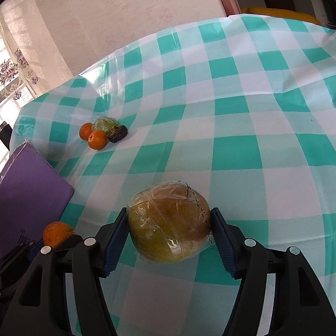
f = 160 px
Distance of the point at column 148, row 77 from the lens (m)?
0.359 metres
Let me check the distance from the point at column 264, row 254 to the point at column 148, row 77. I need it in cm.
41.6 centimetres
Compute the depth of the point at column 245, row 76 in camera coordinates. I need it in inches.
9.8 inches
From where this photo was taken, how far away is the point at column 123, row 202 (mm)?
187 millimetres
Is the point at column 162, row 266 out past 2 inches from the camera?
yes
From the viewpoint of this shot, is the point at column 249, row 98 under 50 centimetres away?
yes
